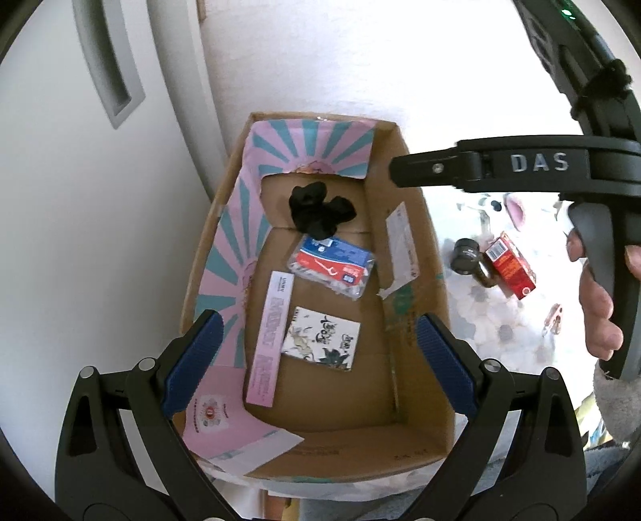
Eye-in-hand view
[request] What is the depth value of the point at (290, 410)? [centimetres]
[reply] 20cm
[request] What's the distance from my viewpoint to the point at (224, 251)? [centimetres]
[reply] 19cm
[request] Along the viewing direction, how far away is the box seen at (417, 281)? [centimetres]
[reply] 19cm
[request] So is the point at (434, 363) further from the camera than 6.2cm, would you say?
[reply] yes
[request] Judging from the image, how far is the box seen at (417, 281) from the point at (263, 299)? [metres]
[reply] 0.15m
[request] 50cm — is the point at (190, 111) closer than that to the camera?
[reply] yes
